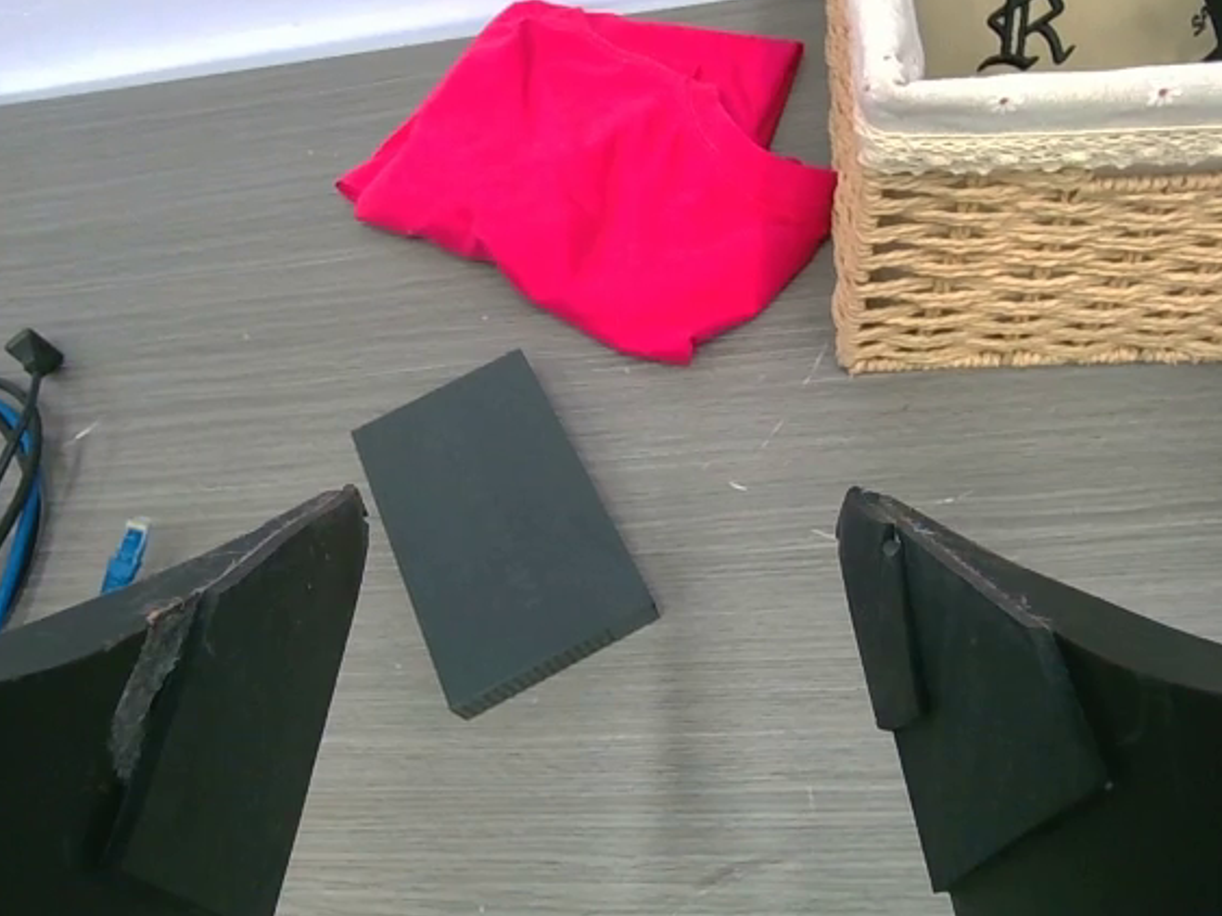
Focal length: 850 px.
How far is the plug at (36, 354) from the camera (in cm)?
49.0
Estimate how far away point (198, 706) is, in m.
0.091
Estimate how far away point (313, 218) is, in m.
0.562
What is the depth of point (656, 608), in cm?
38.0
